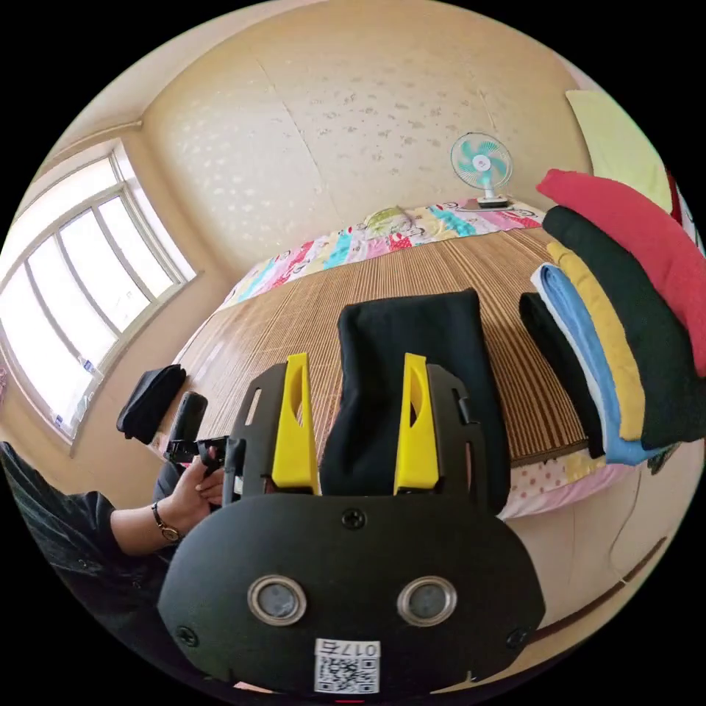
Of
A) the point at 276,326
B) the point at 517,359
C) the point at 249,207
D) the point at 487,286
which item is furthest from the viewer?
the point at 249,207

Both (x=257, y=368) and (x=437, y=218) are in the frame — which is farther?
(x=437, y=218)

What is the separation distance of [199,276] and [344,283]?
1.589m

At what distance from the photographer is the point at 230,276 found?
5.600 ft

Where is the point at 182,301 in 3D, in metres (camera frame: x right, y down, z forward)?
(-1.388, -0.483, 1.290)

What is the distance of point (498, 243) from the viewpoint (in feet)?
1.769

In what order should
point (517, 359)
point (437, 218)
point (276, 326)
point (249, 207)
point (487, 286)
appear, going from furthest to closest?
1. point (249, 207)
2. point (437, 218)
3. point (276, 326)
4. point (487, 286)
5. point (517, 359)

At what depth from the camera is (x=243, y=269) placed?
64.76 inches

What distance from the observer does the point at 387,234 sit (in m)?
0.927

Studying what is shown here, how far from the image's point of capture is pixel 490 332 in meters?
0.336

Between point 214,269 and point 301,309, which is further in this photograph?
point 214,269

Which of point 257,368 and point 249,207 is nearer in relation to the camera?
point 257,368

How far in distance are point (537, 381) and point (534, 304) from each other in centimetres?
15.1

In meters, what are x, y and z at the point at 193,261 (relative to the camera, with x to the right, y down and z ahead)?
(-1.418, -0.880, 1.361)

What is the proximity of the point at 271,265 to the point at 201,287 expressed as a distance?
2.340 feet

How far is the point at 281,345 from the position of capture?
0.569 m

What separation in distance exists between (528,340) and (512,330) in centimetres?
3.7

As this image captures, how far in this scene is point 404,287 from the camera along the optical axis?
20.98 inches

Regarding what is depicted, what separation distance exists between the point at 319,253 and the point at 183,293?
3.991 feet

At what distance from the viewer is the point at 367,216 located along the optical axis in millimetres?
1255

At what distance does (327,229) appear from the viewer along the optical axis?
4.440ft

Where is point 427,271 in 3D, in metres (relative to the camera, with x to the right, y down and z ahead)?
(0.220, -0.270, 0.559)

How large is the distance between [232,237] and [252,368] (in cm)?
158.3
